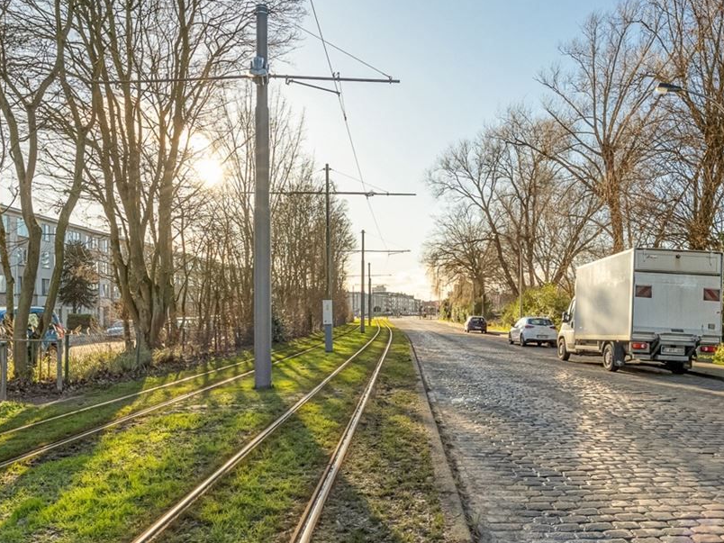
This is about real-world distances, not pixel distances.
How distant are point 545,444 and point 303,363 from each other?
12634 millimetres

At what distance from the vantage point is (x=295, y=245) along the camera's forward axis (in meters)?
38.2

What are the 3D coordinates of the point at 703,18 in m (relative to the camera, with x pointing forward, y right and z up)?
(25.58, 13.05, 9.56)

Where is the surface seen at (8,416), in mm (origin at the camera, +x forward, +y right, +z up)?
(11130, -5622, -2353)

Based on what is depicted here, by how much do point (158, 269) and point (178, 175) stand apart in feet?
9.97

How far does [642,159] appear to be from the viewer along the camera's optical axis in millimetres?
27980

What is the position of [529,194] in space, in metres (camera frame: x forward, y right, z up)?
(49.73, 12.43, 5.54)

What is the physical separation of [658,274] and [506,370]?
497 centimetres

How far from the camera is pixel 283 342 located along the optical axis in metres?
31.2

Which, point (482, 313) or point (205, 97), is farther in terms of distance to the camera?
point (482, 313)

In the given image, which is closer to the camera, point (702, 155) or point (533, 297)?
point (702, 155)

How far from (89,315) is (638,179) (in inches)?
1808

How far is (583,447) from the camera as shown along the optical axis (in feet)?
27.5

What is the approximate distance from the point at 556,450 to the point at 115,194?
16054 millimetres

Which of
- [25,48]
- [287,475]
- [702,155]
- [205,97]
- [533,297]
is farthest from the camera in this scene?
[533,297]

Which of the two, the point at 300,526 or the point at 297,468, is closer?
the point at 300,526

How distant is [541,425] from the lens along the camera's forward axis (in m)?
10.0

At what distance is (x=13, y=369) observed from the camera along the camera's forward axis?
15.3 meters

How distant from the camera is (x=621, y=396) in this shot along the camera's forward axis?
43.9 ft

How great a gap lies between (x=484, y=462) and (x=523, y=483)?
957 mm

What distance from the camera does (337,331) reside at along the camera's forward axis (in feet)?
159

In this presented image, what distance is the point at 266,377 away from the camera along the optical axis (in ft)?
44.6

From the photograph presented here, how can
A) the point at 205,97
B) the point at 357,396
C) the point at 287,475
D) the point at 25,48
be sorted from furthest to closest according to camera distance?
the point at 205,97 → the point at 25,48 → the point at 357,396 → the point at 287,475
